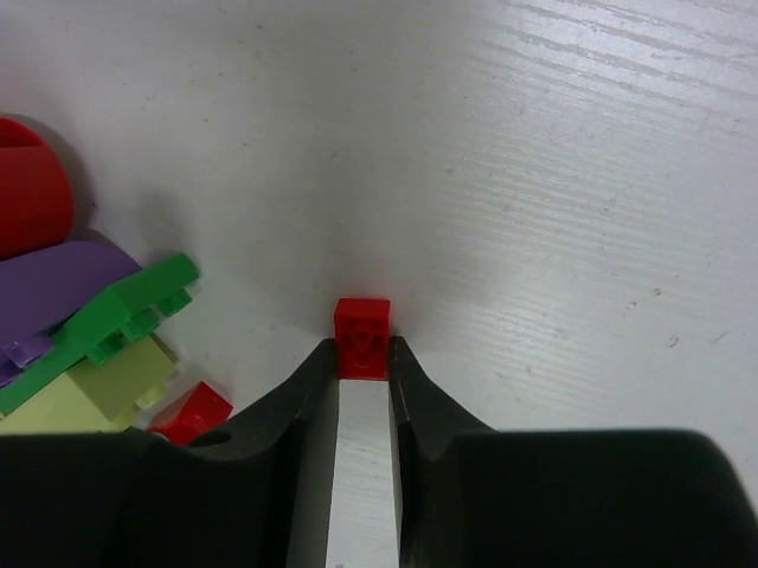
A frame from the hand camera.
**Question:** Confirm or deny: the red block at (361, 320) is wider than 0.039 m.
**Answer:** No.

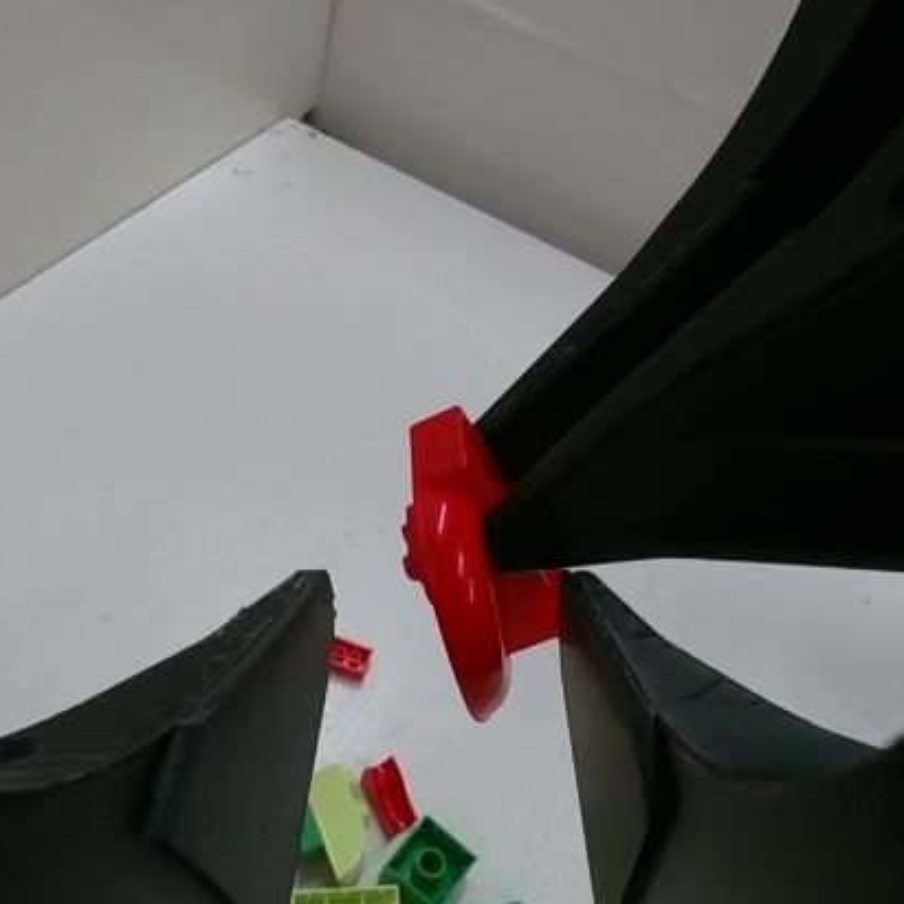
**Question:** Confirm or deny: the green brick at (434, 861) is wider than 0.01 m.
**Answer:** Yes.

